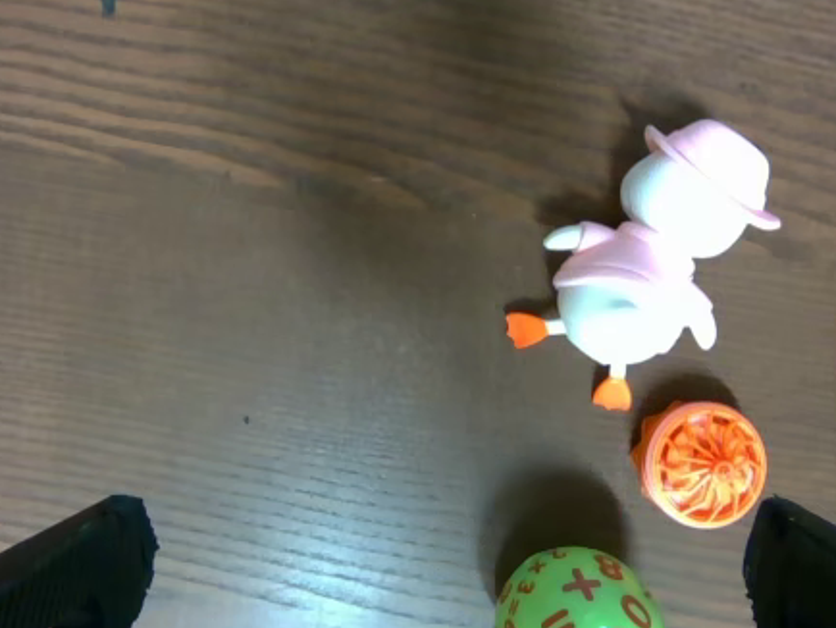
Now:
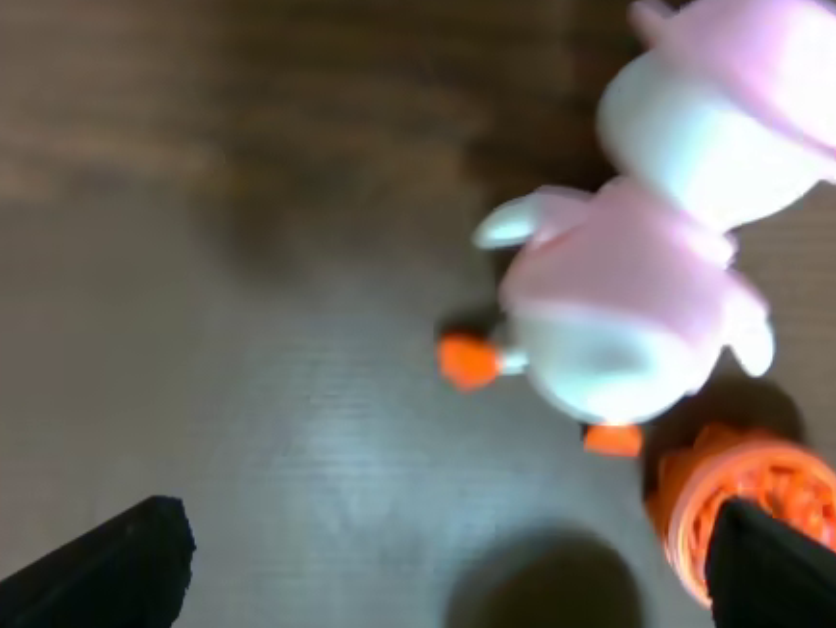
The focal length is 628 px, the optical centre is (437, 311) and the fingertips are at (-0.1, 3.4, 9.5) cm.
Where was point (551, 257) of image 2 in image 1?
[588, 254]
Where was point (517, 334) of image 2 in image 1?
[562, 303]
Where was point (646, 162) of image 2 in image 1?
[648, 210]
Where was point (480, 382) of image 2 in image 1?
[533, 341]
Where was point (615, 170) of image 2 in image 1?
[629, 218]
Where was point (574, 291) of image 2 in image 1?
[600, 271]
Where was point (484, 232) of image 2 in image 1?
[547, 239]
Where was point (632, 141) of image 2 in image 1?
[641, 198]
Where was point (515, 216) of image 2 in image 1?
[566, 232]
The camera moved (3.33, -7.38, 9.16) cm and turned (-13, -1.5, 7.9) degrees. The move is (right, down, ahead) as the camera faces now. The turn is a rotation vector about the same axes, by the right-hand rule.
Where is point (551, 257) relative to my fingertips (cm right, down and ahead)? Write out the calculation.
Match in image 1: (588, 254)
Lens distortion: small
With the camera's turn undone = (588, 254) rotated by (13, 1.5, -7.9) degrees = (594, 81)
Parallax in y = 81 − 257 = -176 px
Pixels from centre = 81 − 311 = -230 px
Depth = (focal length × move down − pixels from centre × move ahead) ÷ parallax = (628 × (-7.38) − (-230) × 9.16) ÷ (-176) = (-4634.64 − (-2106.8)) ÷ (-176) = -2527.84 ÷ (-176) = 14.4 cm
Right of the camera = (x − centre x) × depth ÷ focal length = (551 − 437) × 14.4 ÷ 628 = 2.6 cm
Down from the camera = (y − centre y) × depth ÷ focal length = (257 − 311) × 14.4 ÷ 628 = -1.2 cm
From the fingertips = (right, down, depth) − fingertips = (2.6, -1.2, 14.4) − (-0.1, 3.4, 9.5) = (2.7, -4.6, 4.9) cm
Between the fingers? no
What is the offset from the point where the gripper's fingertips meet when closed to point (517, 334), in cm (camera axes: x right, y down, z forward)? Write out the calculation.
Match in image 1: (562, 303)
Lens distortion: small
With the camera's turn undone = (562, 303) rotated by (13, 1.5, -7.9) degrees = (571, 138)
Parallax in y = 138 − 334 = -196 px
Pixels from centre = 138 − 311 = -173 px
Depth = (focal length × move down − pixels from centre × move ahead) ÷ parallax = (628 × (-7.38) − (-173) × 9.16) ÷ (-196) = (-4634.64 − (-1584.68)) ÷ (-196) = -3049.96 ÷ (-196) = 15.6 cm
Right of the camera = (x − centre x) × depth ÷ focal length = (517 − 437) × 15.6 ÷ 628 = 2.0 cm
Down from the camera = (y − centre y) × depth ÷ focal length = (334 − 311) × 15.6 ÷ 628 = 0.6 cm
From the fingertips = (right, down, depth) − fingertips = (2.0, 0.6, 15.6) − (-0.1, 3.4, 9.5) = (2.1, -2.8, 6.1) cm
Between the fingers? no
